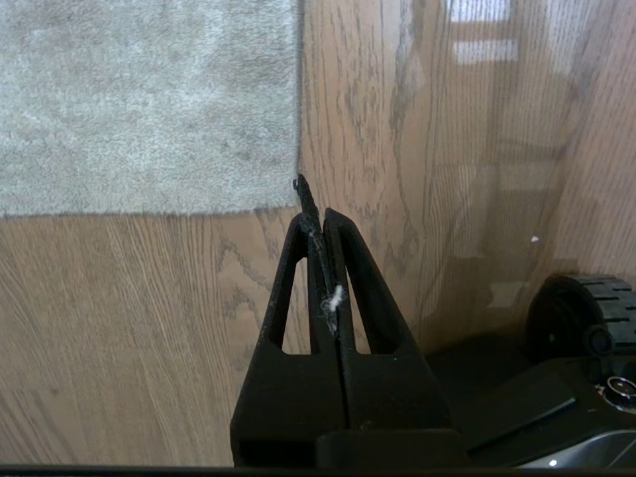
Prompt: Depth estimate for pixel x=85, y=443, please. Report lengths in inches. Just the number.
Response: 25.8

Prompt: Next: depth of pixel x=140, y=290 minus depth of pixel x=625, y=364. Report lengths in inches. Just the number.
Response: 5.6

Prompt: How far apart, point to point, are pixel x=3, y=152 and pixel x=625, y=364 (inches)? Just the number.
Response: 25.5

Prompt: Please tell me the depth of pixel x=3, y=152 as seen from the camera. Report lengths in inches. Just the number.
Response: 17.4

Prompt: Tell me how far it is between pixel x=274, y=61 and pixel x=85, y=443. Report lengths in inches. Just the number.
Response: 25.5

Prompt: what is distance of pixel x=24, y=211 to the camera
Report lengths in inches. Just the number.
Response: 18.7

